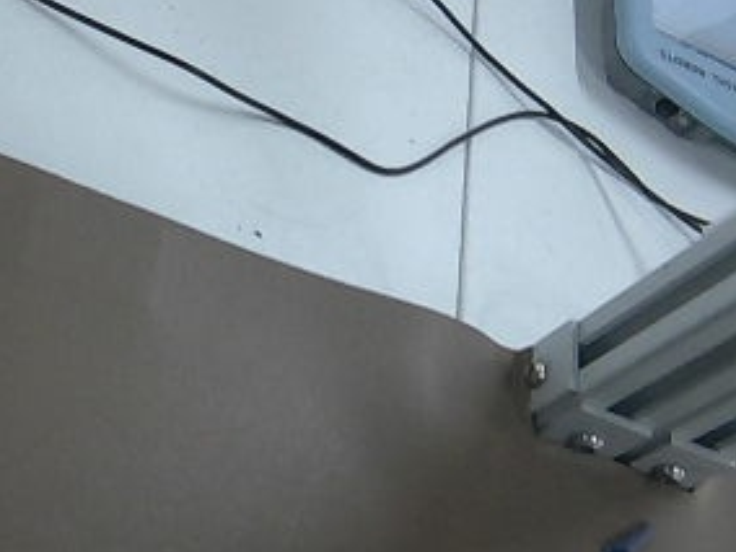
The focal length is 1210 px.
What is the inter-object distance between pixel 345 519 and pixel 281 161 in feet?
0.77

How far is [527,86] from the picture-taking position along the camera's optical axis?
646 mm

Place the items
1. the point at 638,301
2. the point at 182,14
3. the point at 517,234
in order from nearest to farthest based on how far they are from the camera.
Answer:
the point at 638,301 → the point at 182,14 → the point at 517,234

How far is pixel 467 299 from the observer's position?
54.9 cm

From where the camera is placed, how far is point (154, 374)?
32.6 cm

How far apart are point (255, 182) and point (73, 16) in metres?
0.11

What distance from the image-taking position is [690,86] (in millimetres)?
665

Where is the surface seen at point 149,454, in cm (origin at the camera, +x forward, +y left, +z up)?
(31.4, 5.8, -4.7)

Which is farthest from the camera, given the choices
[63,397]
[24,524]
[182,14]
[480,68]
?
[480,68]

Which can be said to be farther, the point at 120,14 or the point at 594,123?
the point at 594,123

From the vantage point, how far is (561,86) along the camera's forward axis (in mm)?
661

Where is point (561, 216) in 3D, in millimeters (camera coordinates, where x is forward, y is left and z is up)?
(608, -94, 29)

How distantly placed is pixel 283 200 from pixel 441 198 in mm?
87

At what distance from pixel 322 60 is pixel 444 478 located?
278mm

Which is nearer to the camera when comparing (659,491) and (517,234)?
(659,491)

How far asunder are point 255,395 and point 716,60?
1.459 ft

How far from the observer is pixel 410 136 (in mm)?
584

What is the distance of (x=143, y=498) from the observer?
30.7cm

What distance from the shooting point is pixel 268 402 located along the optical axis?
1.115 ft

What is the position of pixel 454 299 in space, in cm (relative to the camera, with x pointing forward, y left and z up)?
(54.5, -3.8, -1.0)

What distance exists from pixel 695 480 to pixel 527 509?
0.06 m

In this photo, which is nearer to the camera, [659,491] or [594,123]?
[659,491]

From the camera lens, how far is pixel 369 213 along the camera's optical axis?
21.48 inches
